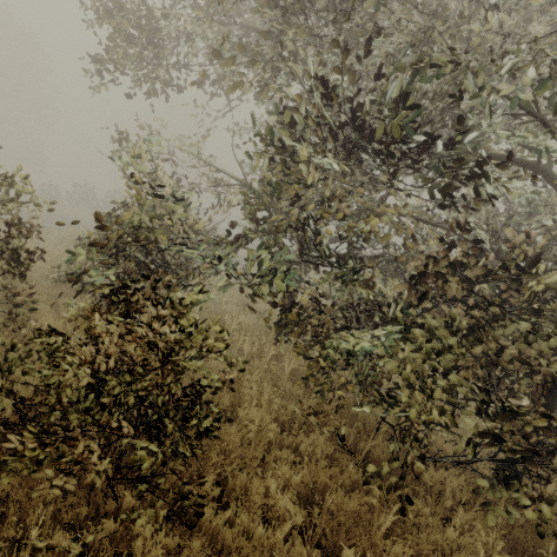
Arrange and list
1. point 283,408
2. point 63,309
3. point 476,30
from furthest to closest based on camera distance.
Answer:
point 63,309, point 283,408, point 476,30

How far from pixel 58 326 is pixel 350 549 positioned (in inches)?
215

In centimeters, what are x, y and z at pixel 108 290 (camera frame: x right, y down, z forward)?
(-152, 10, 328)

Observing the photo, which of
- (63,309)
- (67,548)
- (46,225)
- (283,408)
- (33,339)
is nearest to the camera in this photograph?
(67,548)

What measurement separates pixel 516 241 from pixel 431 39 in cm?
267

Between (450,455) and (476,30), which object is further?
(450,455)

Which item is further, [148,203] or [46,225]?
[46,225]

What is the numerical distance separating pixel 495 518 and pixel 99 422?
14.5 ft

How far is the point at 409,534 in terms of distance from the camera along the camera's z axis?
4.35m

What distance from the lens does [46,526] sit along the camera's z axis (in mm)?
2862

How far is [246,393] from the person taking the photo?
5.56 m

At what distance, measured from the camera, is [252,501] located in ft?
14.1

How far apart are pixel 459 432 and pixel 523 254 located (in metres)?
4.21

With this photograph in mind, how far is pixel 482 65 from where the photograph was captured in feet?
10.6

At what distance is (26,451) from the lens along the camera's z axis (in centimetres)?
243

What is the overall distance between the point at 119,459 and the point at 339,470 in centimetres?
260

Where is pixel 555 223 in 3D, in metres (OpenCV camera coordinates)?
(4.14, -0.84, 5.94)

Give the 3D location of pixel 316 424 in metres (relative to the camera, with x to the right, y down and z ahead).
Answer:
(0.50, 2.01, 5.31)

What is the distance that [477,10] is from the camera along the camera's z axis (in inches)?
221

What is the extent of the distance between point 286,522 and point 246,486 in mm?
595

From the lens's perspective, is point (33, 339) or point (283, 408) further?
point (283, 408)
